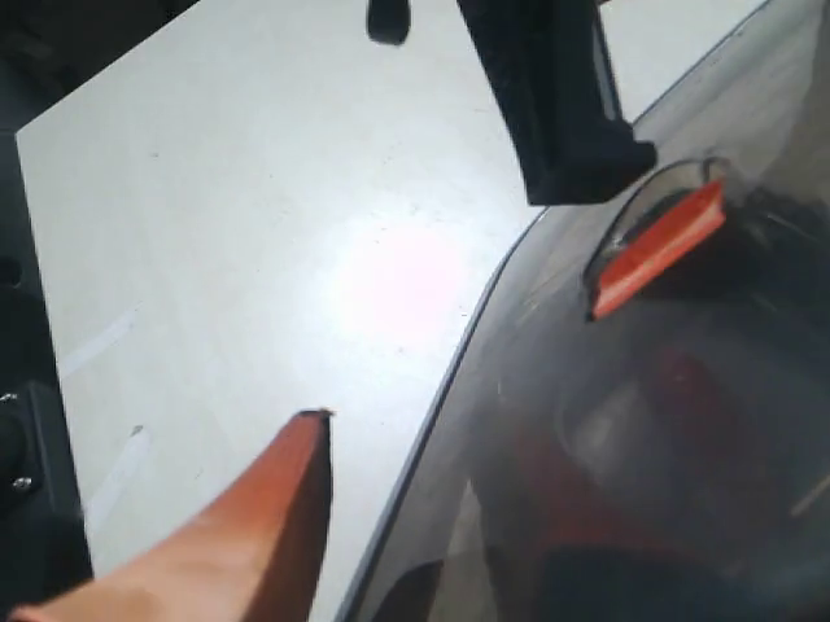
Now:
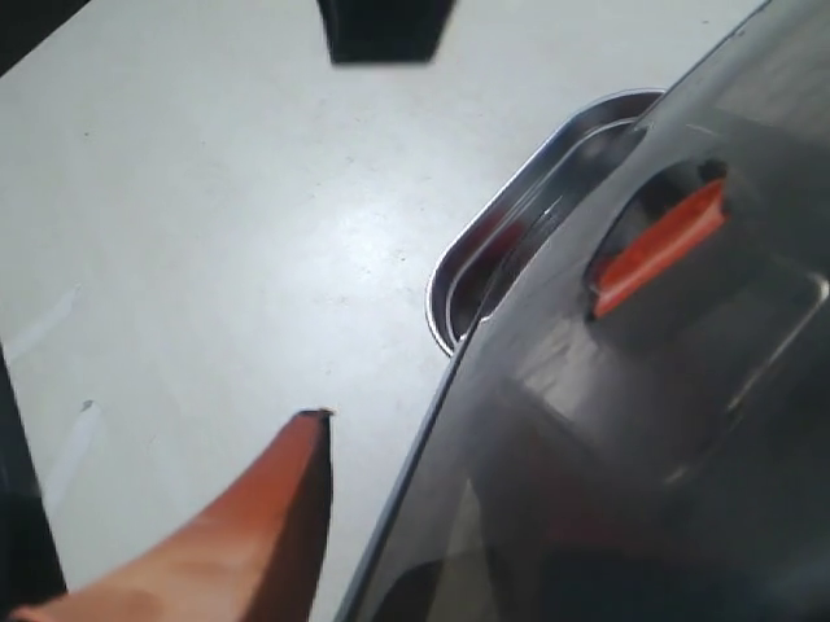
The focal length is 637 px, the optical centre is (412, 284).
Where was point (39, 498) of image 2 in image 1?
[82, 521]
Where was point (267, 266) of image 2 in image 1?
[325, 308]
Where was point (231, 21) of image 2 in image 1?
[303, 57]
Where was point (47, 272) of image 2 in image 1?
[105, 290]
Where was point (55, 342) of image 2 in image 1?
[108, 362]
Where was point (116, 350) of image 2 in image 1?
[168, 377]
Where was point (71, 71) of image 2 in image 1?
[142, 91]
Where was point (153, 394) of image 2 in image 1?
[203, 427]
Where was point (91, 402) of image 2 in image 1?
[141, 427]
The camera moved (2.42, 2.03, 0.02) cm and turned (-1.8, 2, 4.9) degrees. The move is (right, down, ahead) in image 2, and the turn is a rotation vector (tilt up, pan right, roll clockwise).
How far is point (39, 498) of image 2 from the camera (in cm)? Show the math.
In image 1: (82, 521)
Lens distortion: small
Corrected for the turn = (82, 521) rotated by (1.8, -2, -4.9) degrees = (78, 531)
Shift in x = 78 − 39 = 39 px
Pixels from centre = 78 − 412 = -334 px
Depth = (focal length × move right − pixels from centre × move ahead) / shift = (637 × 2.42 − (-334) × 0.02) / 39 = (1541.54 − (-6.68)) / 39 = 1548.22 / 39 = 39.7 cm
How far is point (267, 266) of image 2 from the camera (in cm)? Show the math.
In image 1: (325, 308)
Lens distortion: small
Corrected for the turn = (325, 308) rotated by (1.8, -2, -4.9) degrees = (304, 296)
Shift in x = 304 − 267 = 37 px
Pixels from centre = 304 − 412 = -108 px
Depth = (focal length × move right − pixels from centre × move ahead) / shift = (637 × 2.42 − (-108) × 0.02) / 37 = (1541.54 − (-2.16)) / 37 = 1543.7 / 37 = 41.7 cm
